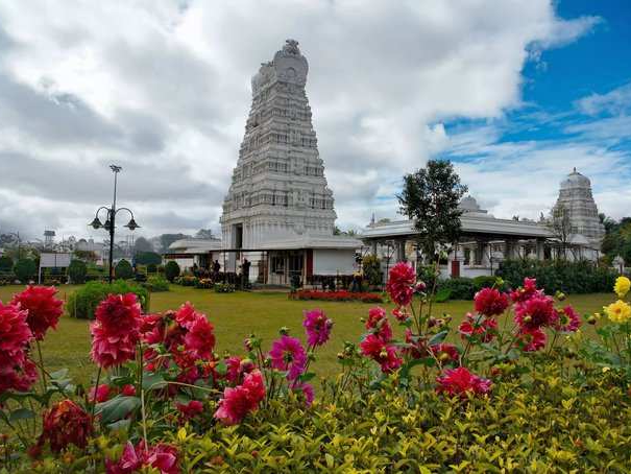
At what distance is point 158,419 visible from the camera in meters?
2.12

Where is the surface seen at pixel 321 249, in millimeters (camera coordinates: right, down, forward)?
(317, 594, 23076)

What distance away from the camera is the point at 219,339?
8500 millimetres

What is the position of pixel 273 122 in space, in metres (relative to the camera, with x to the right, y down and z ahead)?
(-2.76, -7.57, 30.83)

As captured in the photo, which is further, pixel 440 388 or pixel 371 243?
pixel 371 243

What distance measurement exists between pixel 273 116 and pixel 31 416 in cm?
3053

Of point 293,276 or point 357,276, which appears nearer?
point 357,276

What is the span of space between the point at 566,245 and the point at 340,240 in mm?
18257

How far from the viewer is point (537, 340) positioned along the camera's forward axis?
315 centimetres

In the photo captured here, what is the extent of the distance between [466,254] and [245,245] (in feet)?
64.9

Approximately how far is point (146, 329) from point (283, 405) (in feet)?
2.44

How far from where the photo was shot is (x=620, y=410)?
96.0 inches

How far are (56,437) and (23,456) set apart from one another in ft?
1.14

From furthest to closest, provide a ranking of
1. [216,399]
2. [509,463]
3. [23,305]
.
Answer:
[216,399]
[23,305]
[509,463]

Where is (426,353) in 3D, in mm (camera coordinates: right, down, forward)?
(706, 742, 2953)

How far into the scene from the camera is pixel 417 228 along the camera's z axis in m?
19.3

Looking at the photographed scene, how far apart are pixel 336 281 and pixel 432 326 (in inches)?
745

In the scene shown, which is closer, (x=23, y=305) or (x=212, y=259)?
(x=23, y=305)

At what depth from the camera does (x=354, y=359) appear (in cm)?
277

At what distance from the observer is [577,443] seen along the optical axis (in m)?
1.83

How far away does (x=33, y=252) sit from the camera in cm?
4822

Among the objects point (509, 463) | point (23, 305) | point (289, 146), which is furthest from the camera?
point (289, 146)

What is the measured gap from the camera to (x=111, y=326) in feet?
5.79
